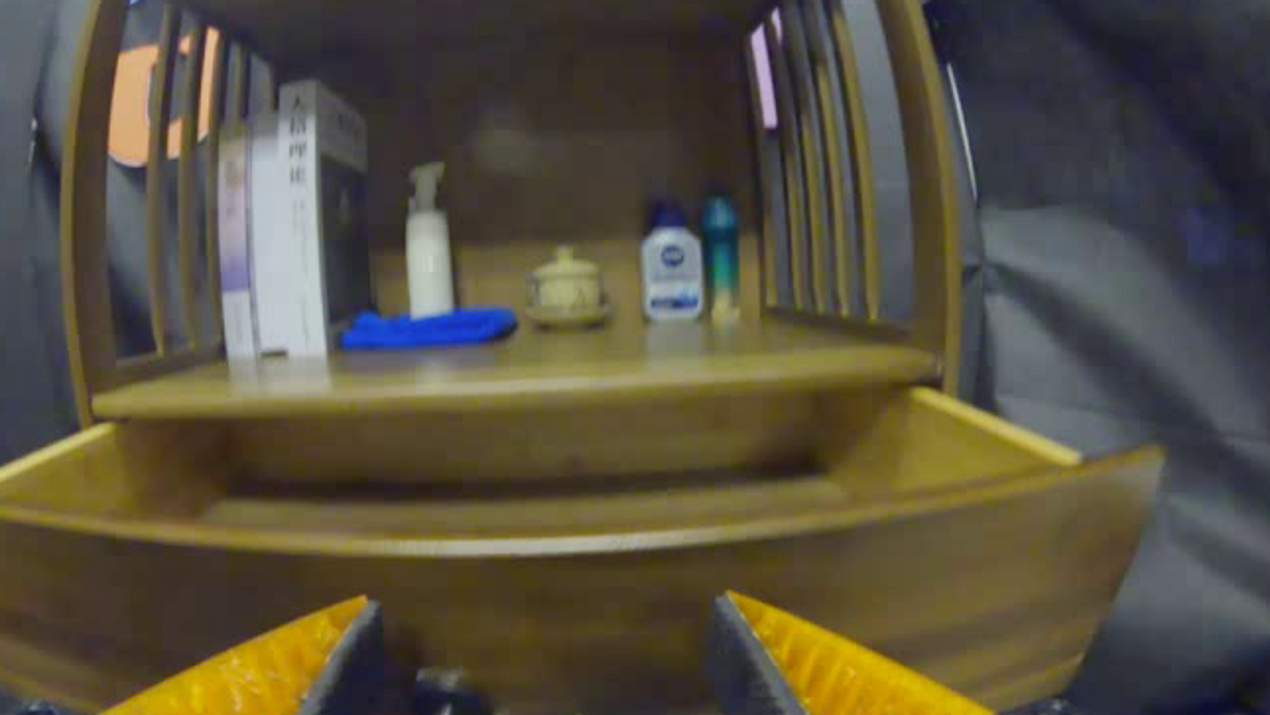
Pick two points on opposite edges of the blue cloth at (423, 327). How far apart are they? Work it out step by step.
True size: about 14.8 cm
Edge pixels: (345, 331), (514, 324)
Size in the image = sqrt((514 - 345)^2 + (331 - 324)^2) = 169 px
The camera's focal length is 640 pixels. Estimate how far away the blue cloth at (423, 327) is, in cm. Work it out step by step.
Depth = focal length * true size / size in the image = 640 * 14.8 / 169 = 56.0 cm
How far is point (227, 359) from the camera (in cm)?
51.2
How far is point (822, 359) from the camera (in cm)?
37.1
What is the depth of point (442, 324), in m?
0.537
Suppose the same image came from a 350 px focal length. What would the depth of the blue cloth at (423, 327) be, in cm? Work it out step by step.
Depth = focal length * true size / size in the image = 350 * 14.8 / 169 = 30.7 cm
